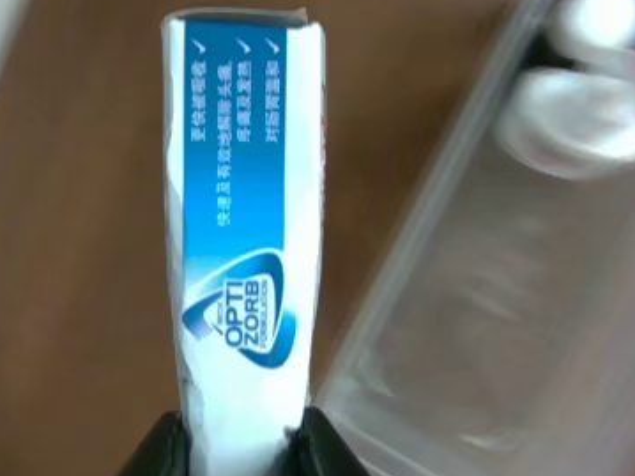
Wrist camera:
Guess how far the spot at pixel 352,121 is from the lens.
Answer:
15.7 inches.
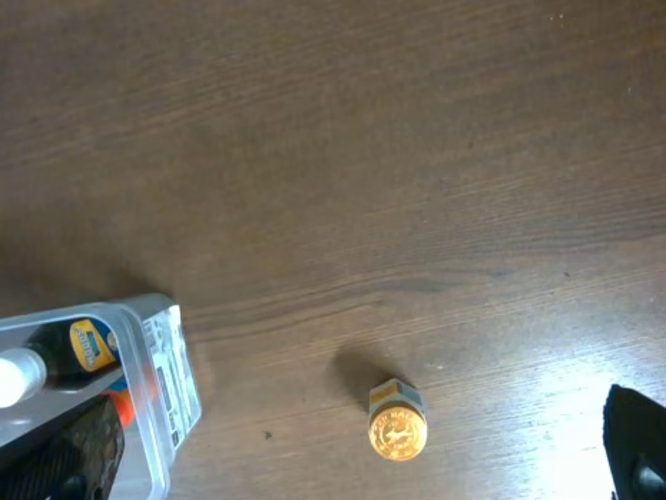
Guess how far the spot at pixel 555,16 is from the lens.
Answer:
12.9 inches.
